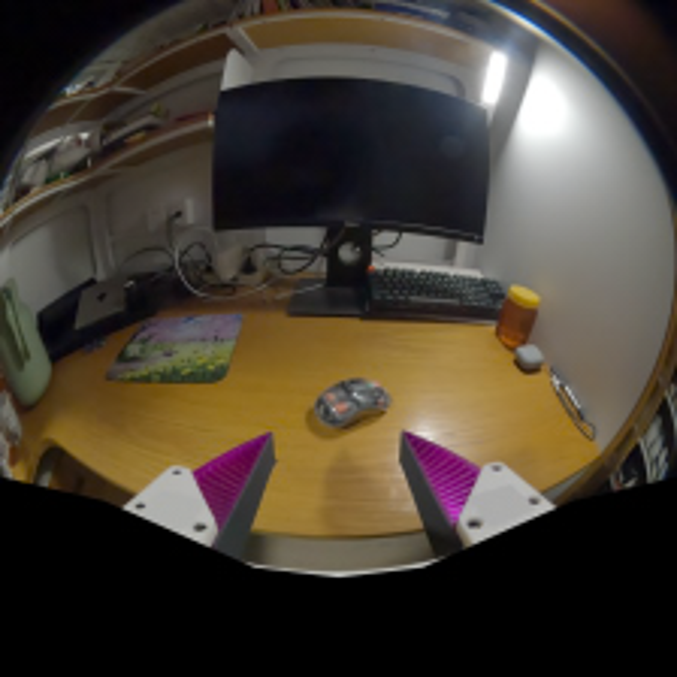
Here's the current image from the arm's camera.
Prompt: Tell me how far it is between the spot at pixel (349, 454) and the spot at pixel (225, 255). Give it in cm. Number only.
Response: 54.6

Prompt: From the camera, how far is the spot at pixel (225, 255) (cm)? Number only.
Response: 59.3

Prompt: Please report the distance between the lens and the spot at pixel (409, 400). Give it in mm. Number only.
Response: 354

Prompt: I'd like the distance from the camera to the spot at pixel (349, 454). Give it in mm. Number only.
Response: 279

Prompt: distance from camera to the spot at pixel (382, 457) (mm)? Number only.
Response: 276

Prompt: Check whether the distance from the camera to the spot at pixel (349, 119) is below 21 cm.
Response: No.

